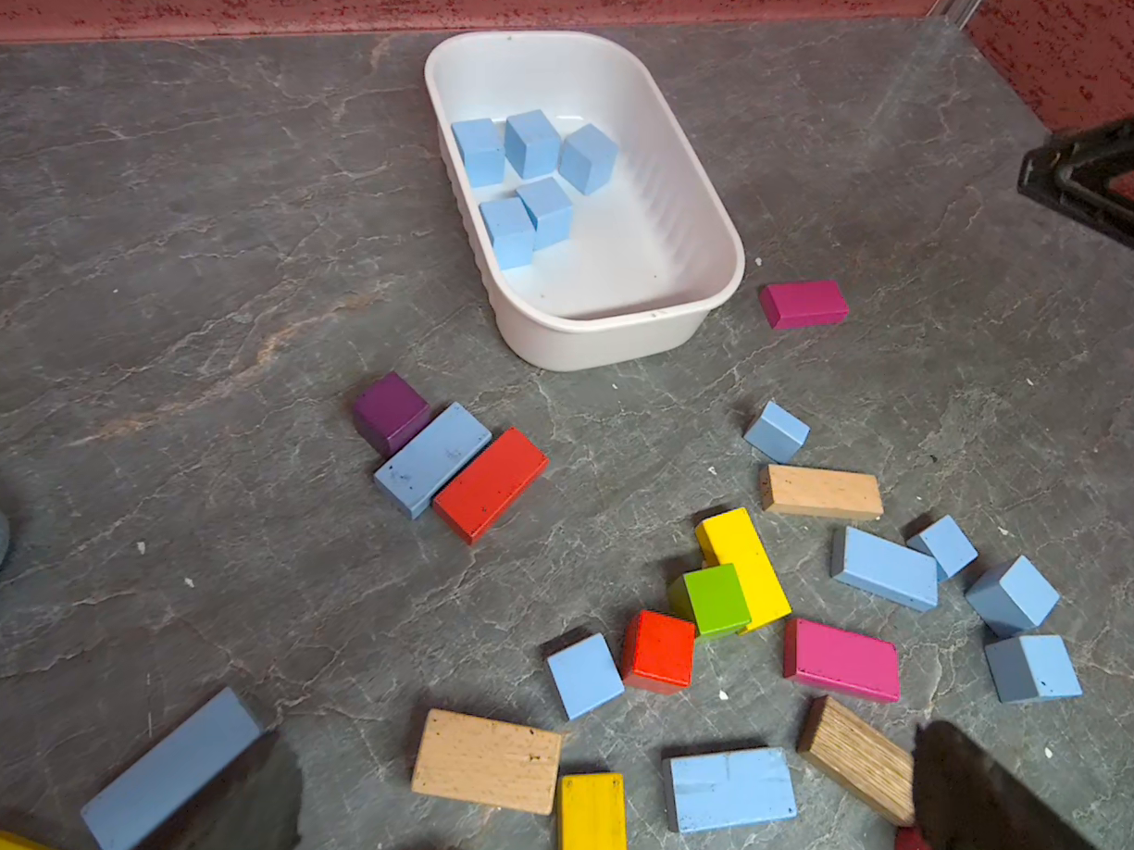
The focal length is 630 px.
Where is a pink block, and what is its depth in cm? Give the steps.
Pixel: (839, 660)
Edge pixels: (785, 647), (899, 673)
Size in pixels = √((899 - 785)² + (673 - 647)²) = 117 px
Real size ≈ 6.5 cm
Depth = focal length × real size / size in pixels = 630 × 6.5 / 117 = 35.0 cm
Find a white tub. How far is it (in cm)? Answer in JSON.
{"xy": [659, 220], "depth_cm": 46.7}
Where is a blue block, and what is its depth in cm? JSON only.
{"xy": [135, 804], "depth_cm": 24.5}
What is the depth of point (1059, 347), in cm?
52.3
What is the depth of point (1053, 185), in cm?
23.1
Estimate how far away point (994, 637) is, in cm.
38.2
